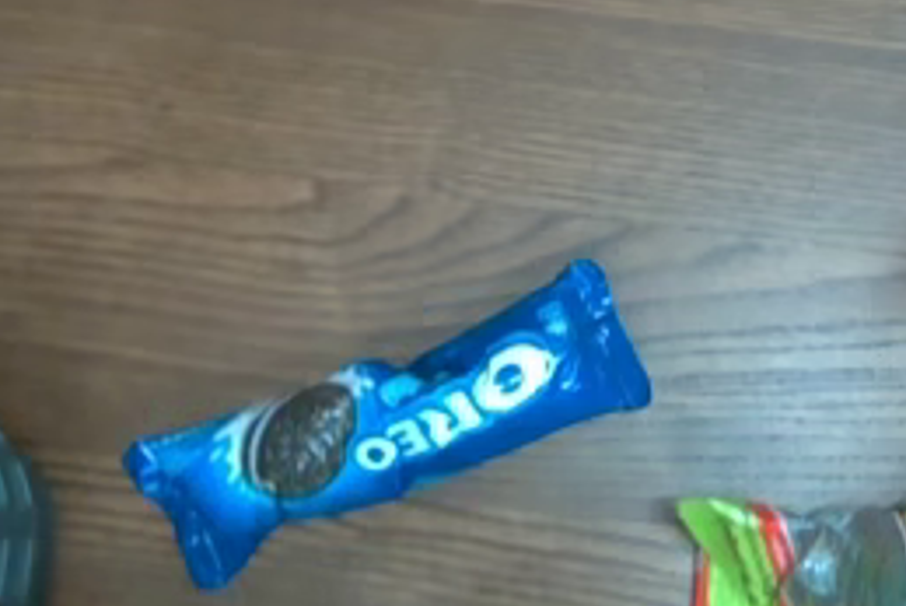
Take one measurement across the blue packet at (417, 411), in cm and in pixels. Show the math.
True size ≈ 18.2 cm
Edges: (169, 517), (620, 325)
Size in the image = √((620 − 169)² + (517 − 325)²) = 490 px
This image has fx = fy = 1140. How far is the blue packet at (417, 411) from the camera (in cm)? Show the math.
Depth = focal length × true size ÷ size in the image = 1140 × 18.2 ÷ 490 = 42.3 cm
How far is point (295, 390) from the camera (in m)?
0.46
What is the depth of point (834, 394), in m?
0.46
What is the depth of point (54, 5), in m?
0.49
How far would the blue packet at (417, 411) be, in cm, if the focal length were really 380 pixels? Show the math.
Depth = focal length × true size ÷ size in the image = 380 × 18.2 ÷ 490 = 14.1 cm
